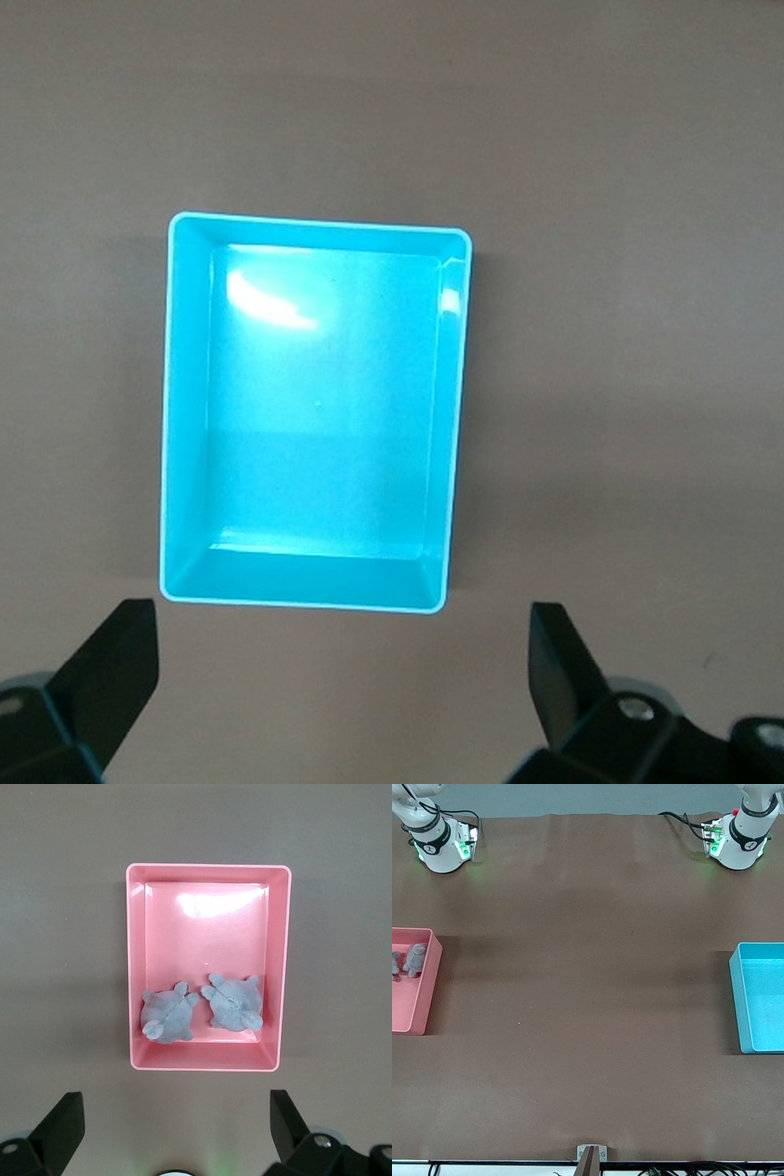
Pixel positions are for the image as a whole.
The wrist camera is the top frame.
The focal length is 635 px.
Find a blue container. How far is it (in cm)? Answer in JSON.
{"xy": [319, 419], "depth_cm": 62.0}
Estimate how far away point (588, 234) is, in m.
0.609
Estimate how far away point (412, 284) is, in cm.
61.0
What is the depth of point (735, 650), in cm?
65.9
